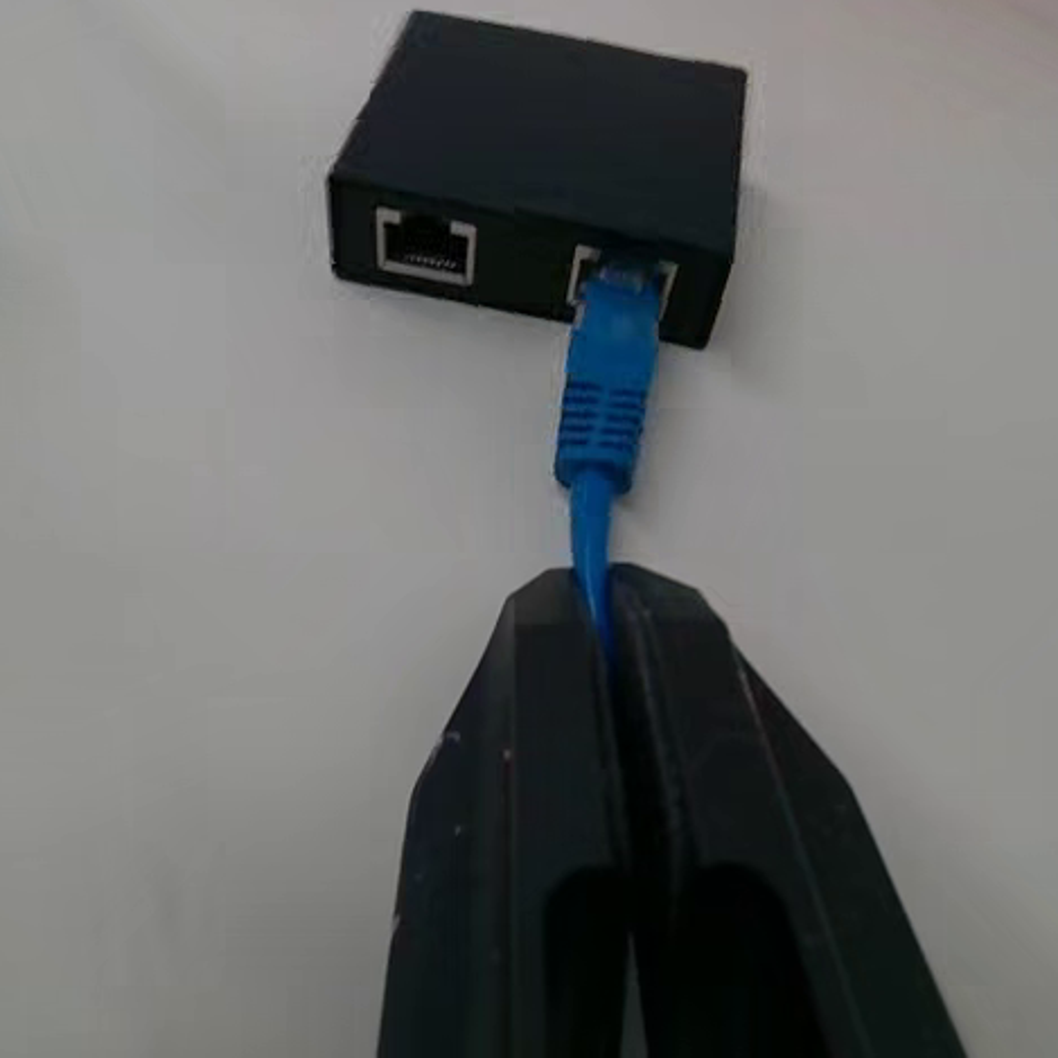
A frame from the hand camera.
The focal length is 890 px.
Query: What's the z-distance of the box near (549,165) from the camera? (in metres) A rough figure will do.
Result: 0.13 metres
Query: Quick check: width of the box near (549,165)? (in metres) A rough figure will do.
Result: 0.06 metres
